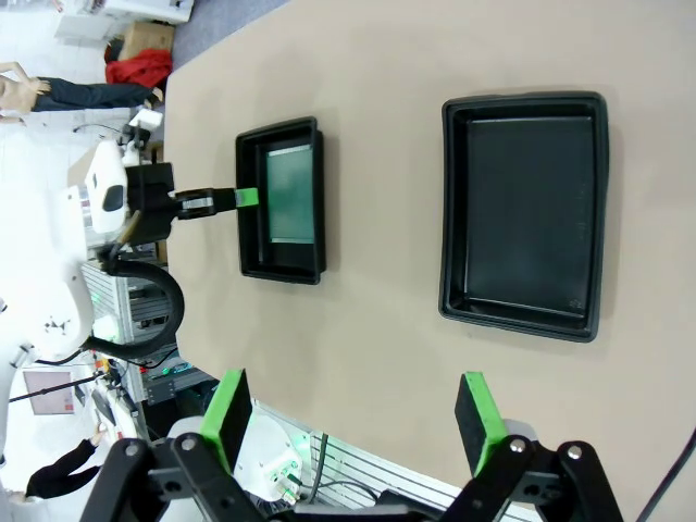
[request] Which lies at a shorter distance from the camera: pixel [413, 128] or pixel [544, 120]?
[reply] Pixel [544, 120]
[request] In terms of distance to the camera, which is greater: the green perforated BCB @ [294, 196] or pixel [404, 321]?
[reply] The green perforated BCB @ [294, 196]
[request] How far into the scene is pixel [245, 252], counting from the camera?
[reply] 51.2 centimeters
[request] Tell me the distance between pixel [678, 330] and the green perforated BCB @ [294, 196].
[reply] 43.8 centimeters
